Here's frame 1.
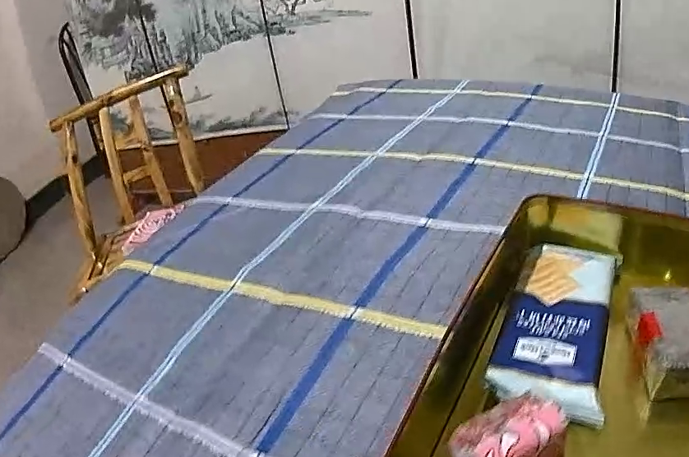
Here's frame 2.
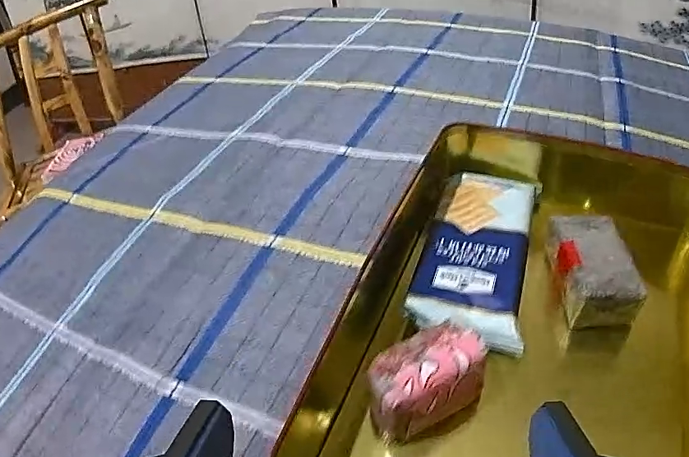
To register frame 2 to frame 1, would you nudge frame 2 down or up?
down
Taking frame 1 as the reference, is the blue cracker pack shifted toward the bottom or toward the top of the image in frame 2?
toward the top
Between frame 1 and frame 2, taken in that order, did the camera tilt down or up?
down
